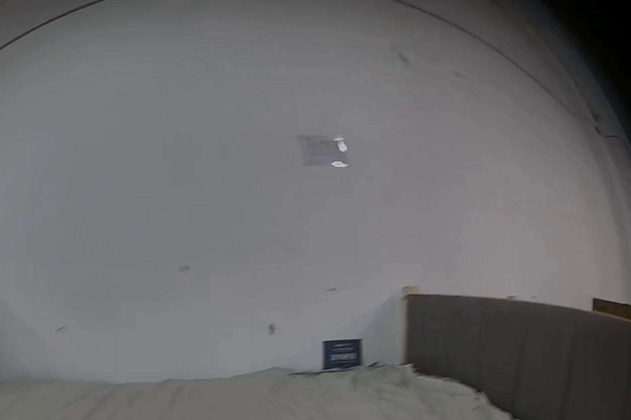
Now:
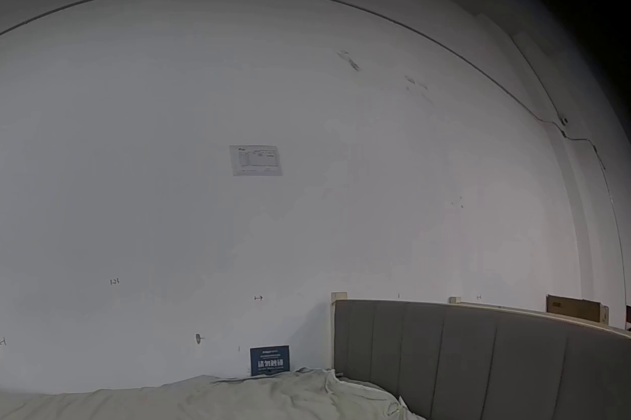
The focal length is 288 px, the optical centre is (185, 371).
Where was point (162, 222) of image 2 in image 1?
[234, 208]
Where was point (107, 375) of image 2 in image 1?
[174, 365]
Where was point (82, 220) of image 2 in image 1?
[149, 205]
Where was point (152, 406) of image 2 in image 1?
[233, 397]
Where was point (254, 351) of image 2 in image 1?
[327, 344]
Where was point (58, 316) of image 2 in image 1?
[123, 303]
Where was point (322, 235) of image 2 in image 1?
[392, 228]
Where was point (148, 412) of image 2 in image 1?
[231, 403]
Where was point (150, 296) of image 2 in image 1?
[223, 284]
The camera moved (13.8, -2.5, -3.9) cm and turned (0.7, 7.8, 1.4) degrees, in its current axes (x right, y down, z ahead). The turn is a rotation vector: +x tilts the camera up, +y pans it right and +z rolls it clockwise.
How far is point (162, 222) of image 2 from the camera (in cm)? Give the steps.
Match in image 1: (234, 208)
Lens distortion: too large to triangulate
Depth ≈ 112.1 cm
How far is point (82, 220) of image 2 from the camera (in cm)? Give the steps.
Match in image 1: (149, 205)
Lens distortion: too large to triangulate
Depth ≈ 112.4 cm
